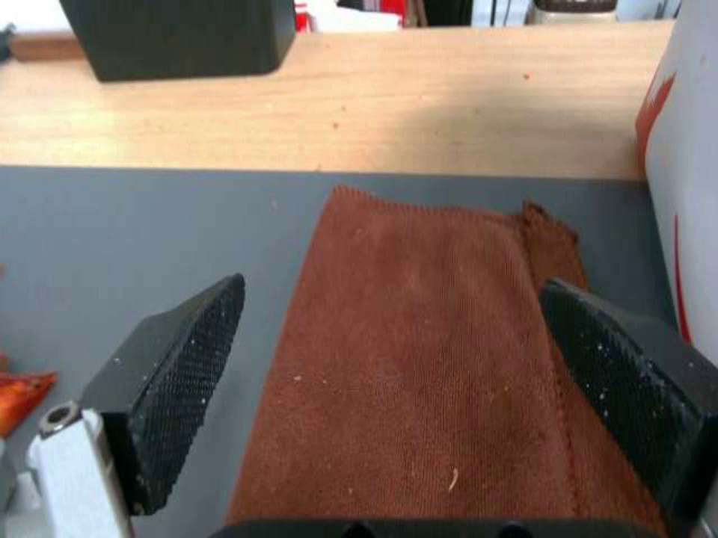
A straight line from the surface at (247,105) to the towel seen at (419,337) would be 28.8 centimetres long.
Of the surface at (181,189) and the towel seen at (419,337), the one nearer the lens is the towel seen at (419,337).
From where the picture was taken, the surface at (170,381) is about 7.9 centimetres away.
